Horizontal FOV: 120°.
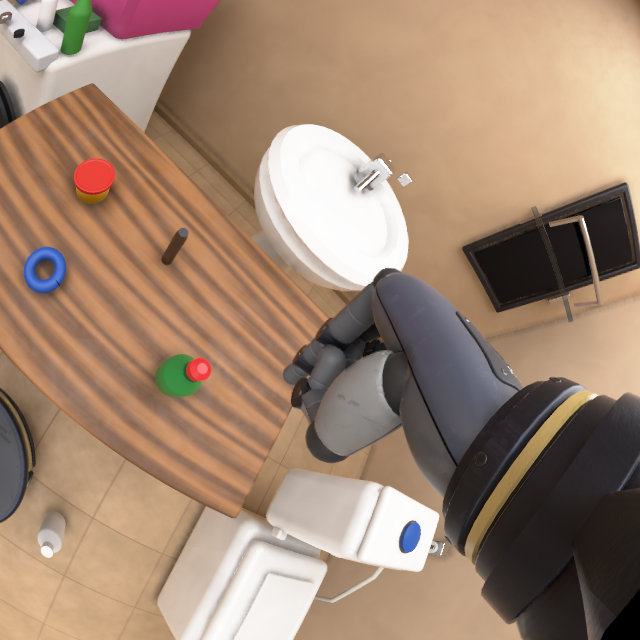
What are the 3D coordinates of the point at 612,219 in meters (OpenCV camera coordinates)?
(1.444, -0.496, 0.947)

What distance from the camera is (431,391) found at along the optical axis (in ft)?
0.26

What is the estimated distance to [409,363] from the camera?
9.3 centimetres

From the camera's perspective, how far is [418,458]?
79 millimetres

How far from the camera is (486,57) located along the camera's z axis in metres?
0.78

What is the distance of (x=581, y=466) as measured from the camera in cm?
3.6

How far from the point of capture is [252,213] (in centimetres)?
183.8

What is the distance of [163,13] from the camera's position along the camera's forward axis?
547 millimetres

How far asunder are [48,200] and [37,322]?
0.865ft

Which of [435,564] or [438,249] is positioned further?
[438,249]

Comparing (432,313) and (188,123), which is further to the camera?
(188,123)

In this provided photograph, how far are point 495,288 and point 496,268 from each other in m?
0.15

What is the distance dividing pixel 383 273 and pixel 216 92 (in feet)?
6.07

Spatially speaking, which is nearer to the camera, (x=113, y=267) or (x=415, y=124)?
(x=113, y=267)

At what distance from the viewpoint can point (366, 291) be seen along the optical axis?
14.6cm

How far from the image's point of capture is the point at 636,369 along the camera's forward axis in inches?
37.03

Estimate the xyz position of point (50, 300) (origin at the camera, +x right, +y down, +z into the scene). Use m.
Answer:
(-0.502, -0.036, 0.410)

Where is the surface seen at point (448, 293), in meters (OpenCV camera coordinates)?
(0.815, -0.168, 1.811)

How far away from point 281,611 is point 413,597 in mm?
733

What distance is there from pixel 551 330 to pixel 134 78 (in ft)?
8.34

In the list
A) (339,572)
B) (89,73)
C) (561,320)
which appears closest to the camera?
(89,73)

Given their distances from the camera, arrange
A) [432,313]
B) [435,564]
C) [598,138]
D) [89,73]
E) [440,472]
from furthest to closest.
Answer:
[435,564] > [598,138] > [89,73] > [432,313] > [440,472]

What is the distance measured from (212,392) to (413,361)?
0.58 metres
